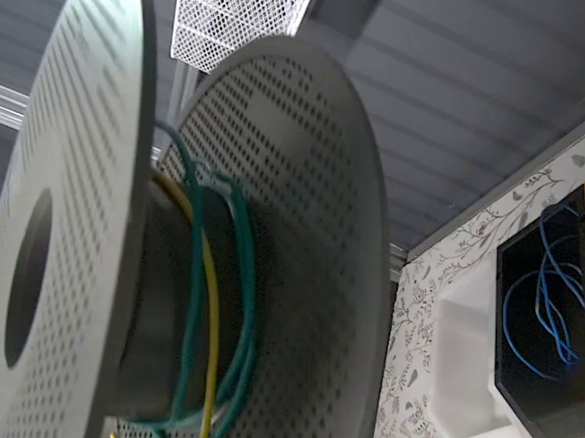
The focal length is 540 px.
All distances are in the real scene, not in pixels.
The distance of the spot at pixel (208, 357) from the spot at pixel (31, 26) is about 76 cm.
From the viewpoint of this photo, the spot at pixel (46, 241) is 18 cm away.
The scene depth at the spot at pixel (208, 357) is 17 cm.
